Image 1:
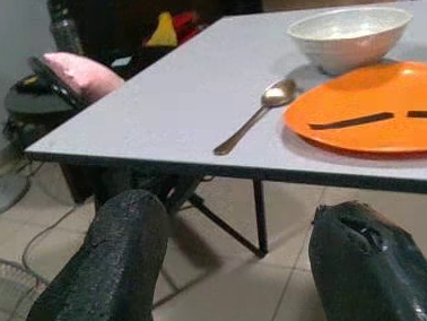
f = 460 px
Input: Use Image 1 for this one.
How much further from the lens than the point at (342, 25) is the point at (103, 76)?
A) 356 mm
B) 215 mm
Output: A
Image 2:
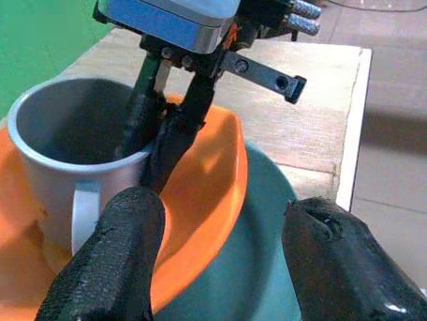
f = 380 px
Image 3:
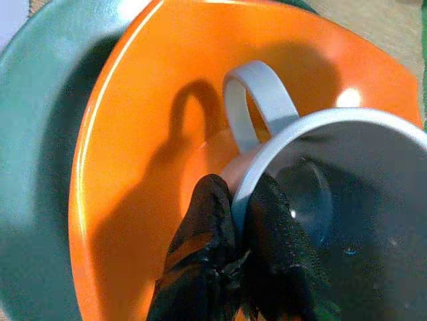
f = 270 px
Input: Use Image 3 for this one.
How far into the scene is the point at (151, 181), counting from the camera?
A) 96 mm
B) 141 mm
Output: B
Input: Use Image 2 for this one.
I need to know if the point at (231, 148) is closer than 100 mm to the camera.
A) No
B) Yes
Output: A
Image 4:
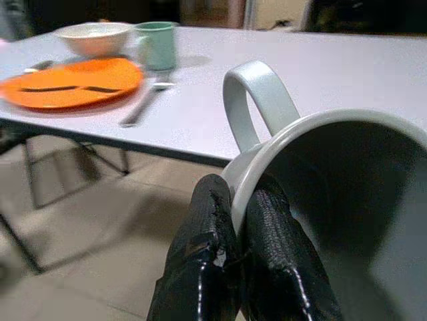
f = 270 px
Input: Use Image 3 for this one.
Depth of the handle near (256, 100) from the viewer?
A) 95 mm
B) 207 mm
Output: A
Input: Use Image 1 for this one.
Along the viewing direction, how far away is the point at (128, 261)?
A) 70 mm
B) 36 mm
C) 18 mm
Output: A
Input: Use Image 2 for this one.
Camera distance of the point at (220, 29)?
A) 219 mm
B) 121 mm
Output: B
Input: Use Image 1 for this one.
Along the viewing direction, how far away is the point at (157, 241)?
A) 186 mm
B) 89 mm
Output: B
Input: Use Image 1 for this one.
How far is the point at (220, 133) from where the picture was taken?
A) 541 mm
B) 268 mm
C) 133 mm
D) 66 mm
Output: A
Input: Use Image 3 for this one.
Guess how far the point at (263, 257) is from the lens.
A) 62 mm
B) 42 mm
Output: A
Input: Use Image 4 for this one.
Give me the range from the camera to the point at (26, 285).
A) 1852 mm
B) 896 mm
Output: B
